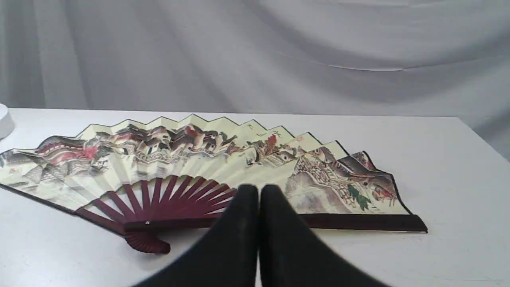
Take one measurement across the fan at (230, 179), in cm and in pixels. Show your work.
Physical span: about 46.2 cm
Endpoints: (24, 195), (378, 169)
Span in pixels = sqrt((378 - 24)^2 + (195 - 169)^2) = 355 px
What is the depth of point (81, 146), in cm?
56.7
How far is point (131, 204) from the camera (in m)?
0.438
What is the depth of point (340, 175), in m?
0.478
